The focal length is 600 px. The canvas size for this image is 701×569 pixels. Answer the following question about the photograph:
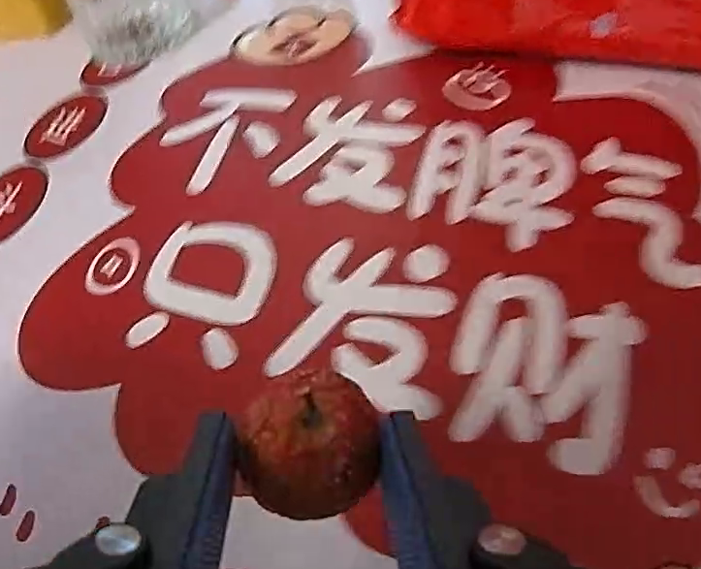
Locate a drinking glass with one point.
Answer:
(122, 9)

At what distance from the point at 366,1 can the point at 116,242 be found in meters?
0.240

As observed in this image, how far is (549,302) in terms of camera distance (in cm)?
23.2

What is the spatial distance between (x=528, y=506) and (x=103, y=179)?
0.259m

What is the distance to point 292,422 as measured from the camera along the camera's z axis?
117 millimetres

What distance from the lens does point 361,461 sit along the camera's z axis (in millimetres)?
116

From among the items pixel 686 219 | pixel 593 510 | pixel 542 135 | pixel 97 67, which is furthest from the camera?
pixel 97 67

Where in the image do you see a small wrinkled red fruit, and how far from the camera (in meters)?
[305, 441], 0.114 meters

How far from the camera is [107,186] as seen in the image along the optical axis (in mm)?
293

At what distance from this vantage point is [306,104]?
314 millimetres

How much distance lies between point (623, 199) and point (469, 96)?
102 mm

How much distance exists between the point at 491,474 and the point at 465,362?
0.147 ft

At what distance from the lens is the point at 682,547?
0.171 meters

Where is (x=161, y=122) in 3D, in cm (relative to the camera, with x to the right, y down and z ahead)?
(-10.8, -9.3, 31.9)

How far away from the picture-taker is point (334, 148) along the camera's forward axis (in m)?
0.292

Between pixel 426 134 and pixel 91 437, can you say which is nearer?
pixel 91 437

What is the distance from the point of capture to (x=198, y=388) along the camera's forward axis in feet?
0.733

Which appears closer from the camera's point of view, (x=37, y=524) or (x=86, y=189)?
(x=37, y=524)

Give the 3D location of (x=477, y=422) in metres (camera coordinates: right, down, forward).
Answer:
(0.046, 0.049, 0.207)
